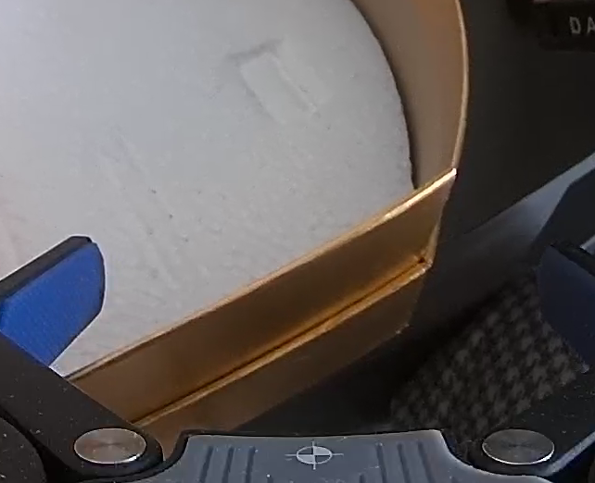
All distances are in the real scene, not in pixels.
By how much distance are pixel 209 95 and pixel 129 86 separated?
33mm

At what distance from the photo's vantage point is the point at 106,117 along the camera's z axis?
0.252 metres

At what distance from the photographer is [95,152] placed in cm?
24.5

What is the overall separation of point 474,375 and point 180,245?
0.232 metres

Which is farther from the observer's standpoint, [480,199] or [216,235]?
[480,199]

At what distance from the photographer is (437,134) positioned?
213mm

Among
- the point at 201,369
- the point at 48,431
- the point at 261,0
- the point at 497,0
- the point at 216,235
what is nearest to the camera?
the point at 48,431

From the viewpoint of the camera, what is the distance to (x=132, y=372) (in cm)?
14.3

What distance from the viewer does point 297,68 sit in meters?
0.267

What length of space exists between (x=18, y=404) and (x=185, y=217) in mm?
164

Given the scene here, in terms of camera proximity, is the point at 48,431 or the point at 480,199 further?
the point at 480,199

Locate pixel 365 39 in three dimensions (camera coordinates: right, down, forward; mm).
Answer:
(28, -83, 275)

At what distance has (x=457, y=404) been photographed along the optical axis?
40.0 centimetres

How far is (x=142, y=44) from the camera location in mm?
272

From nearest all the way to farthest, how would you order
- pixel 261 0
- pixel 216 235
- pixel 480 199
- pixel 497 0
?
pixel 216 235
pixel 480 199
pixel 261 0
pixel 497 0

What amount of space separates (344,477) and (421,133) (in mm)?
193

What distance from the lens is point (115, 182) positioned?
0.238 metres

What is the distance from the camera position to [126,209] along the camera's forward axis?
23.4 cm

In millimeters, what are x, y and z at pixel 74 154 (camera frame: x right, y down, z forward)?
(-82, -30, 243)

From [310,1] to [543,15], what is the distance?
0.103 meters

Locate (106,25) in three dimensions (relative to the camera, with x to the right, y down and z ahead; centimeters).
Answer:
(-8.2, -8.9, 27.6)

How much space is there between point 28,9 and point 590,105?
0.256 meters

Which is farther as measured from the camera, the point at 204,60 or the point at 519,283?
the point at 519,283
